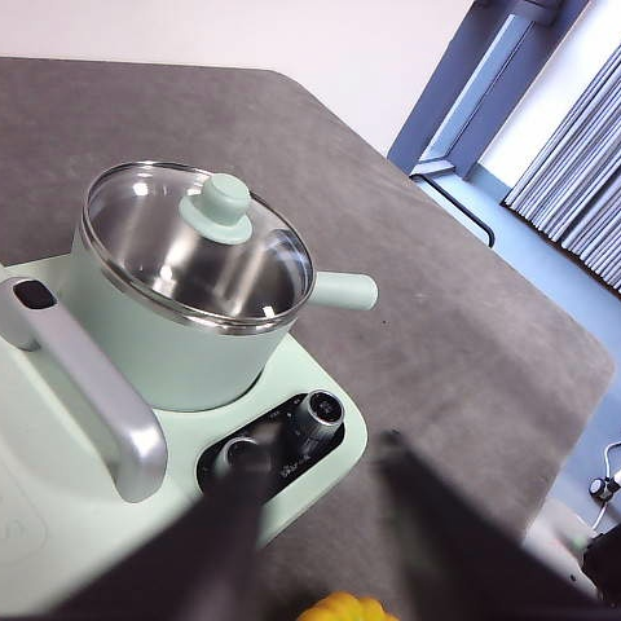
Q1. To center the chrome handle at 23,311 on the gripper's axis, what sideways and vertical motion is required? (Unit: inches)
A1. Left by 6.3 in; down by 1.5 in.

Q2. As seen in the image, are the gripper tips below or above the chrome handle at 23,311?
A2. Below.

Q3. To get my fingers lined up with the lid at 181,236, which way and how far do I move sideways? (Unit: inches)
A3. Left by 3.7 in.

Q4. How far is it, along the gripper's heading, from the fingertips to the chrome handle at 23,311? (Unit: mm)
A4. 184 mm.

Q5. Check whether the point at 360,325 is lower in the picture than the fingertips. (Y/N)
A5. N.

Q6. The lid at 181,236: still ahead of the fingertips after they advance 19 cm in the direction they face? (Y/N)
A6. Y.

